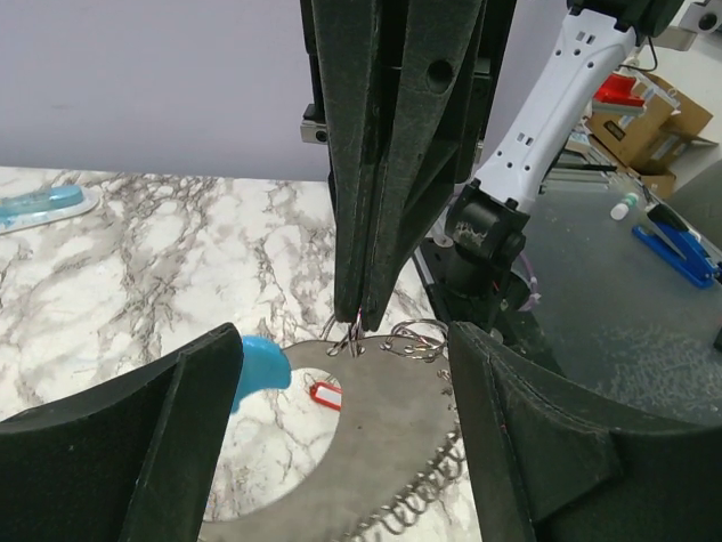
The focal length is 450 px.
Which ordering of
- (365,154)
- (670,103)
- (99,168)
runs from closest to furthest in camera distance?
(365,154) < (99,168) < (670,103)

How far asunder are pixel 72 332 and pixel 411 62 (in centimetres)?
45.6

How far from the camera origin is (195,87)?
2.126 feet

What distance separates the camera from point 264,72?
2.140 ft

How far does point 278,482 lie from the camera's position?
1.221 ft

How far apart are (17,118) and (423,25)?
72.6 cm

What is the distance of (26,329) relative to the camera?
1.448ft

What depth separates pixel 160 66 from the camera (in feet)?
2.041

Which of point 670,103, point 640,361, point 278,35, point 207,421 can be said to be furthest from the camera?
point 670,103

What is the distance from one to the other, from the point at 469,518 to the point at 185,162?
2.088ft

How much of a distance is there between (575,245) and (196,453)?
0.736 meters

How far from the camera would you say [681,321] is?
2.057ft

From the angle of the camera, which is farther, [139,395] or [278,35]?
[278,35]

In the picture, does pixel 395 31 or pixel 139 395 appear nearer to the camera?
pixel 139 395

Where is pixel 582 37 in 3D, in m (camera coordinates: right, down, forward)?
(0.216, -0.228, 0.432)

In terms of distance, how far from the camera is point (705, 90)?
7.207 ft

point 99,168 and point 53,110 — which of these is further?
point 99,168

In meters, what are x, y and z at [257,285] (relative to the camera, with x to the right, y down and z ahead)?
(-0.125, 0.018, 0.538)

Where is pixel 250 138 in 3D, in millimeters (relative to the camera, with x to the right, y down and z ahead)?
(-176, -210, 713)

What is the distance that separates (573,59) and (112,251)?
55.1cm

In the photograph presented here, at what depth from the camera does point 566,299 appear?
61.7cm

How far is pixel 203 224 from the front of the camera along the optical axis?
608mm

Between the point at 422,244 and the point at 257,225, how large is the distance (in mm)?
234
